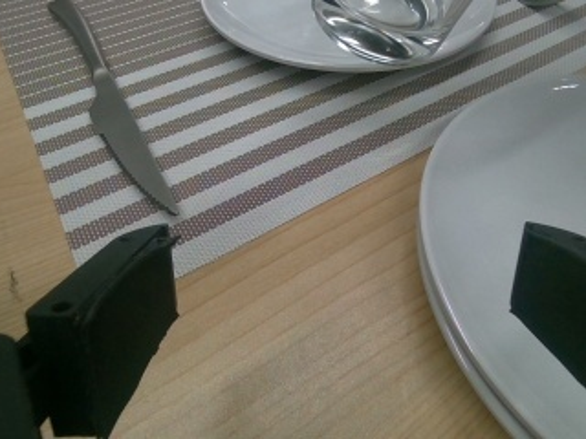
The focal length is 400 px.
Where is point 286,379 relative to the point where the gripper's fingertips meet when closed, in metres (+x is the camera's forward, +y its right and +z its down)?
(0.027, -0.014, 0.049)

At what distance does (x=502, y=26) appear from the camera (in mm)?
272

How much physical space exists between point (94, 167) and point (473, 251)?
18.1cm

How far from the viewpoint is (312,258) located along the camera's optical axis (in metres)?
0.17

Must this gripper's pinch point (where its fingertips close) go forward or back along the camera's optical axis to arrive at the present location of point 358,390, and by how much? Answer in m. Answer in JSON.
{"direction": "forward", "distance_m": 0.024}

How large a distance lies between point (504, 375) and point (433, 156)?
9.0 centimetres

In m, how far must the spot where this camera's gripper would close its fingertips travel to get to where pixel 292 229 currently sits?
0.07

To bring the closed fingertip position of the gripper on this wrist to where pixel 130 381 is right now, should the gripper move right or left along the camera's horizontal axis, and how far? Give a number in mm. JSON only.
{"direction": "left", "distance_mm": 42}

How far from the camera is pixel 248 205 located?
0.18 meters

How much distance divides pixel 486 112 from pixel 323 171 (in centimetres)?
8.2

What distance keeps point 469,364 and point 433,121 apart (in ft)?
0.46

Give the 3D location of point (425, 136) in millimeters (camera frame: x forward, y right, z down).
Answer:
(210, 71, -44)

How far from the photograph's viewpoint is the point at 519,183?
0.589 ft

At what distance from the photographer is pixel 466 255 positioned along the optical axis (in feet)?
0.50

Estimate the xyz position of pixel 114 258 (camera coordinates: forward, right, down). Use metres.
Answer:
(0.076, -0.034, 0.007)

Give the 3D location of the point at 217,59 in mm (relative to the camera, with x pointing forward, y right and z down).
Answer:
(254, -48, -102)

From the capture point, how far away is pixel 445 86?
23.4 centimetres

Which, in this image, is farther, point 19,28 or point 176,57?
point 19,28

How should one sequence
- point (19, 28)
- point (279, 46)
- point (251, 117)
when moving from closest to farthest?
point (251, 117)
point (279, 46)
point (19, 28)

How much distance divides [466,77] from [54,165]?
0.778ft

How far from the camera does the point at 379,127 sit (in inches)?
8.45

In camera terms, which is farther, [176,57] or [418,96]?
[176,57]

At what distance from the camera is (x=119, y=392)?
2.78 inches

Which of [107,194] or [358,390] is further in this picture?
[107,194]

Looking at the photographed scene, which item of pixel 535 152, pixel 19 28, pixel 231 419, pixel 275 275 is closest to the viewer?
pixel 231 419

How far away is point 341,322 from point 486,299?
0.174ft

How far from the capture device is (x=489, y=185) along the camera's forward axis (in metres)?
0.18
